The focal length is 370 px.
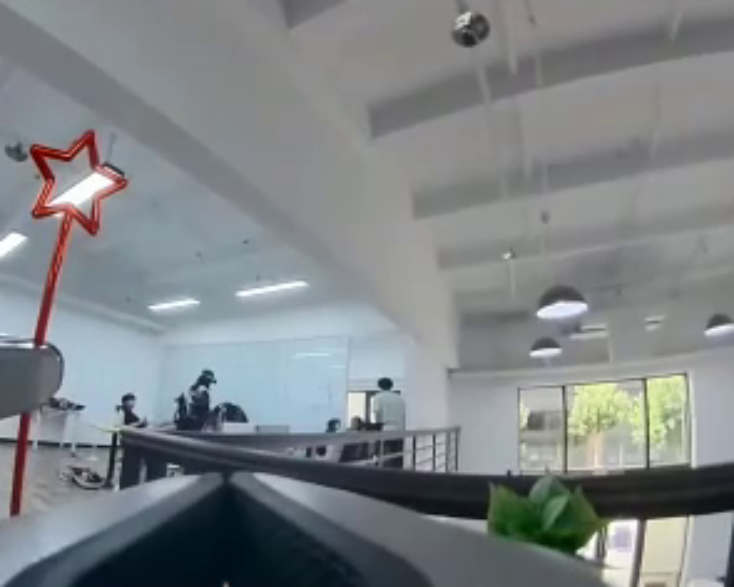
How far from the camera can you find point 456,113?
320.2 cm

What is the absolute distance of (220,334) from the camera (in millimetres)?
5710

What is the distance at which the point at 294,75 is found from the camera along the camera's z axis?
227.3cm

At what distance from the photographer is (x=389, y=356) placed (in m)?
5.847

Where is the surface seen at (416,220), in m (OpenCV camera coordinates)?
(0.606, -0.864, 4.654)

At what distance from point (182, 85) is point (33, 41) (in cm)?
61.9

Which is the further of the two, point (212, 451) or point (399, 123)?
point (399, 123)

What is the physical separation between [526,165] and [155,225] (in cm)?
458.4

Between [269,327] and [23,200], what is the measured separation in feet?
13.626

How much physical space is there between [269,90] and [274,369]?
4487 millimetres

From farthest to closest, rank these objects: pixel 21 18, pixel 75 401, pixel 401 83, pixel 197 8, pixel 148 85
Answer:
pixel 75 401, pixel 401 83, pixel 197 8, pixel 148 85, pixel 21 18

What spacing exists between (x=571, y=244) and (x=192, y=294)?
5.613 meters

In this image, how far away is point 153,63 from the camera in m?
1.126

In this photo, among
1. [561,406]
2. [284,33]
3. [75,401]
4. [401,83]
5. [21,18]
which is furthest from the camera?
[561,406]

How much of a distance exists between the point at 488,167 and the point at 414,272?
139.6cm

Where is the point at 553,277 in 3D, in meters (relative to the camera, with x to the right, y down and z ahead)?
(2.925, -0.243, 6.096)

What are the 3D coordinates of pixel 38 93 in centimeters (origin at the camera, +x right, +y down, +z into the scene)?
(-262.6, -180.1, 213.6)

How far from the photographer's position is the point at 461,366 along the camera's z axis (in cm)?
653.4

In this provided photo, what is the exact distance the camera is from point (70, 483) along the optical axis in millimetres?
2991

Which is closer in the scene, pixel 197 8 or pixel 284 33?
pixel 197 8

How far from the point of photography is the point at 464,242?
17.983 feet

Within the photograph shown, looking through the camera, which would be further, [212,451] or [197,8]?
[197,8]

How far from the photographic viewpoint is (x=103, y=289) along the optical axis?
5092mm
